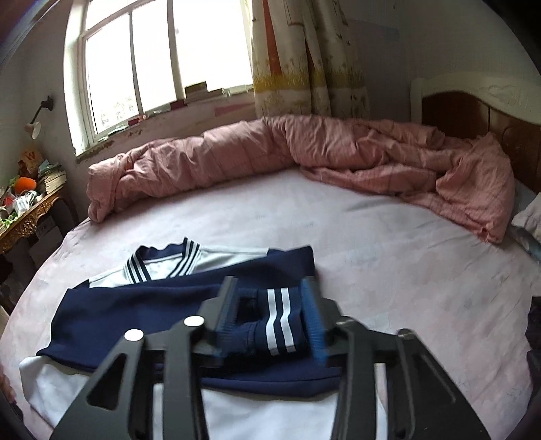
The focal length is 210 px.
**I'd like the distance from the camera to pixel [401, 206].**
46.3cm

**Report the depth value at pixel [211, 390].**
18.6cm

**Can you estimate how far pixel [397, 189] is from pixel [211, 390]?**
60.4cm

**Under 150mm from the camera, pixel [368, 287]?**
no

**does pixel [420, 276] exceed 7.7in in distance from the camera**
yes

